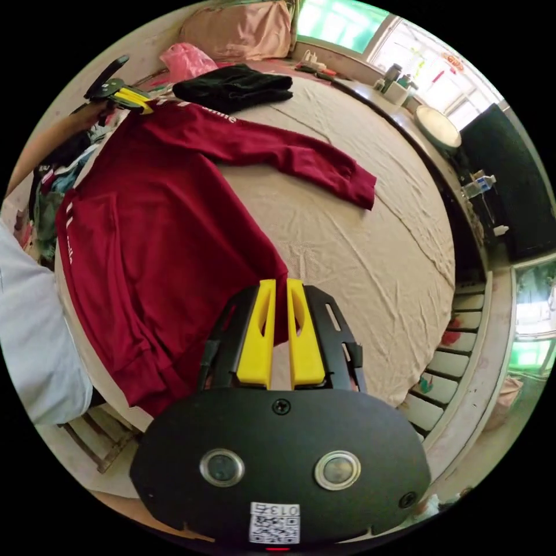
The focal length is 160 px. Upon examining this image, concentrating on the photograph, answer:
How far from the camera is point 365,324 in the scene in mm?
248

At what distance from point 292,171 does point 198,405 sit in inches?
12.27

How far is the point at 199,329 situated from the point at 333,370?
0.183 meters

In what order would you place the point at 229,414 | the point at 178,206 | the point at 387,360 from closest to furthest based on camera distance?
1. the point at 229,414
2. the point at 178,206
3. the point at 387,360

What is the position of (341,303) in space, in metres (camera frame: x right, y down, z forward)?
(0.099, 0.032, 0.243)

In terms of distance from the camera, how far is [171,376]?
6.61 inches

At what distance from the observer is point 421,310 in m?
0.279

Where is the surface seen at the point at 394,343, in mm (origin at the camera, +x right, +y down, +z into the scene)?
(225, 118, 257)

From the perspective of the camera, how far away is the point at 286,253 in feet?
0.772

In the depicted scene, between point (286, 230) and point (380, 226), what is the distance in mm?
196

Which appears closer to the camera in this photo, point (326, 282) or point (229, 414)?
point (229, 414)

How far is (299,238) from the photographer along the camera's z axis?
9.48 inches

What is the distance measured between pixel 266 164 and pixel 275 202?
0.086 meters

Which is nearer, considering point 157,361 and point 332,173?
point 157,361

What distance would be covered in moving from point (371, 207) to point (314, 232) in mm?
135

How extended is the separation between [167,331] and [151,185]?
0.241m

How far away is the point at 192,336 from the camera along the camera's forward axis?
0.617 ft

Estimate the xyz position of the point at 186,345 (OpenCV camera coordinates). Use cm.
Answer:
(-12.3, 8.2, 18.5)

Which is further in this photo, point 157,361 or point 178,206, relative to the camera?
point 178,206

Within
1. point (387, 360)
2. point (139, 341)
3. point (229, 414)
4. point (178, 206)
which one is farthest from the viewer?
point (387, 360)

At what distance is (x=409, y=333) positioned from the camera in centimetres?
26.7

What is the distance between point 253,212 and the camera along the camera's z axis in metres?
0.233

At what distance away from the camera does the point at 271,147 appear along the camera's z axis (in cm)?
22.5
